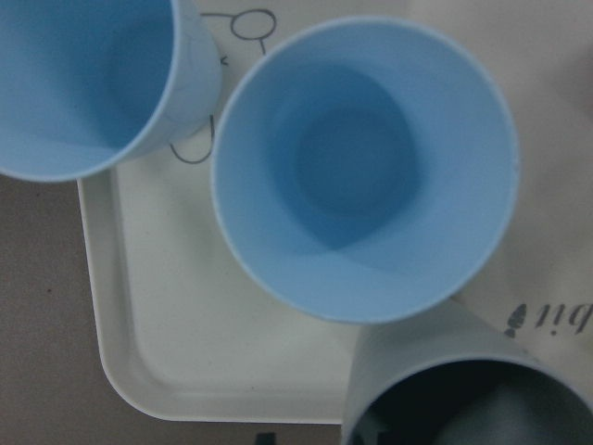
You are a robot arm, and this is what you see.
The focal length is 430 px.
40 millimeters: is the light blue cup at <365, 175> wider than that?
a: Yes b: No
a: Yes
